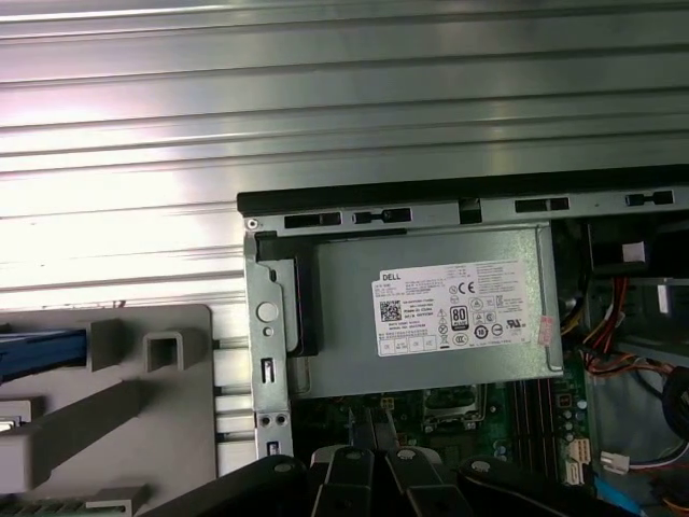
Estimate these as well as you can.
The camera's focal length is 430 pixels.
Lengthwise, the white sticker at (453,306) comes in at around 77 millimetres.
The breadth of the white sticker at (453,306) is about 42 millimetres.
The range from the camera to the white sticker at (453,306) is 213 millimetres.
